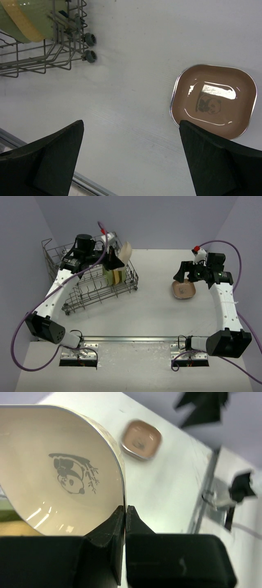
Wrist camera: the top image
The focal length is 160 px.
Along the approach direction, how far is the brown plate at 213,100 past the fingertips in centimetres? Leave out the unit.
14.2
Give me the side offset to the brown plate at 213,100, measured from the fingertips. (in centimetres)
right: 17.3
